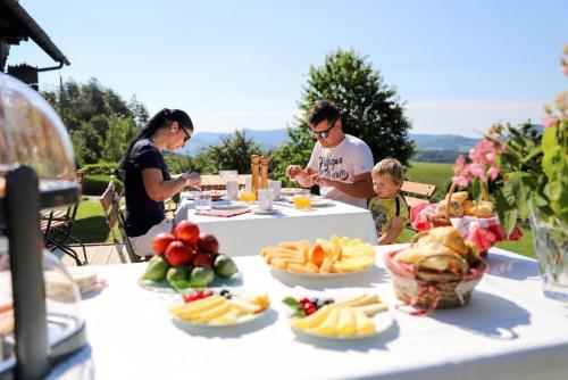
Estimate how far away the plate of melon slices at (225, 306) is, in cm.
120.2
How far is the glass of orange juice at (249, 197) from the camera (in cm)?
373.4
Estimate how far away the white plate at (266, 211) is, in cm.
319.9
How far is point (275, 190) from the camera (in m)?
4.035
